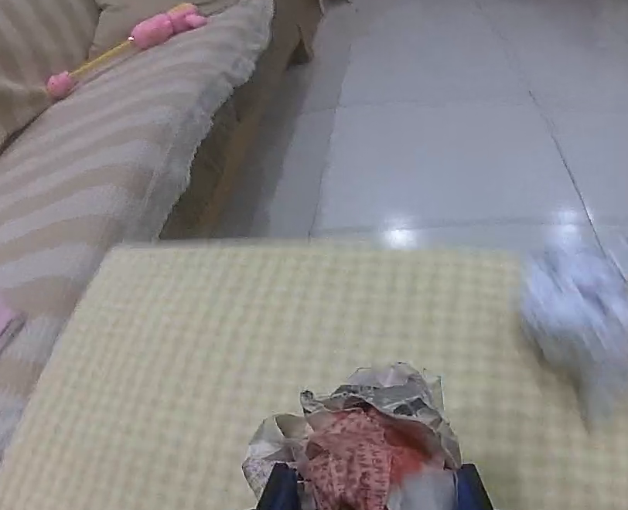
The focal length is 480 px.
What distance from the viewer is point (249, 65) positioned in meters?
1.033

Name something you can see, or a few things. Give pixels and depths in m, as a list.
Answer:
- crumpled wrapper wad [364, 482]: 0.086 m
- white paper ball [581, 320]: 0.171 m

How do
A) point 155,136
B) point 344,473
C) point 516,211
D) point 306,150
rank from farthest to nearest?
point 306,150, point 516,211, point 155,136, point 344,473

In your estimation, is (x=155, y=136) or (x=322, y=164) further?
(x=322, y=164)

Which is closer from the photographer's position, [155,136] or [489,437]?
[489,437]

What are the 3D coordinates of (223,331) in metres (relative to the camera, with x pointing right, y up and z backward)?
(-0.053, -0.042, -0.270)

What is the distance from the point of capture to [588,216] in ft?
2.890

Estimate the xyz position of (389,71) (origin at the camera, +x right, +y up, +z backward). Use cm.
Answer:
(24.1, 65.3, -157.1)

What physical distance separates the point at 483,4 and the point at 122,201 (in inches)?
85.36

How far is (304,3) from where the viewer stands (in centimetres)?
180.9

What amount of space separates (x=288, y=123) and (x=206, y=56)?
0.512 m

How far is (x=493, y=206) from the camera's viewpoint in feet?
3.156

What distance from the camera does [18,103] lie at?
0.995 meters

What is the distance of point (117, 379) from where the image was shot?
0.871 ft

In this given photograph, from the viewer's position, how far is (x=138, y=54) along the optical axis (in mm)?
1133

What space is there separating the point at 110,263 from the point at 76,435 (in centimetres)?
14.5

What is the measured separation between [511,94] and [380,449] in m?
1.441

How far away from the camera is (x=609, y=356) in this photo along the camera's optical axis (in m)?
0.167
